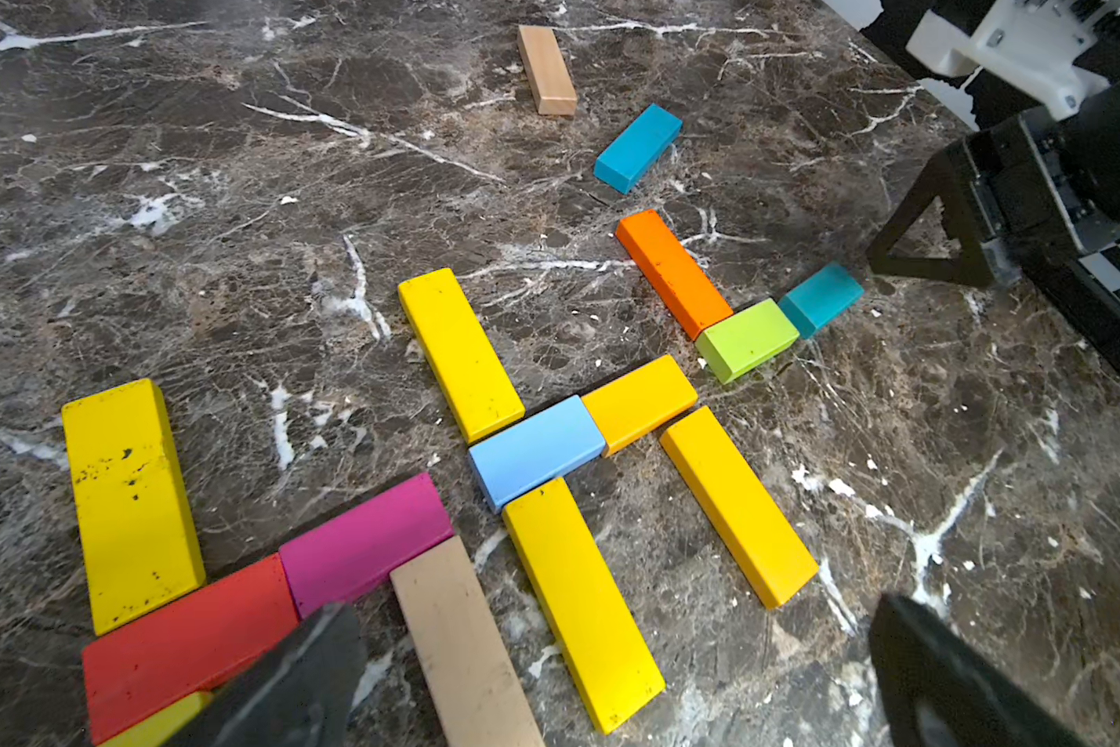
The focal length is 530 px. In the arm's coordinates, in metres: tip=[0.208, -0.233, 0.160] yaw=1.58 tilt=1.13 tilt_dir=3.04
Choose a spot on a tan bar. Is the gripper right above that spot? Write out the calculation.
Tan bar: at (473, 671)
Going straight down, the gripper lands at: (523, 686)
Error right in the picture ≈ -0.020 m
Error up in the picture ≈ 0.004 m
Picture right, in the arm's axes = (cos(yaw), sin(yaw)) = (cos(1.58), sin(1.58)) = (-0.009, 1.000)
Picture up, in the arm's axes = (-sin(yaw), cos(yaw)) = (-1.000, -0.009)
Move = error right × picture right + error up × picture up = -0.020 × (-0.009, 1.000) + 0.004 × (-1.000, -0.009) = (-0.004, -0.020) m
New position = tip + move = (0.208, -0.233) + (-0.004, -0.020) = (0.204, -0.253) m
Length of the move = √((-0.004)² + (-0.020)²) = 0.02040 m
Lined up (within 0.02 m)? 0.02040 ≥ 0.02, so no
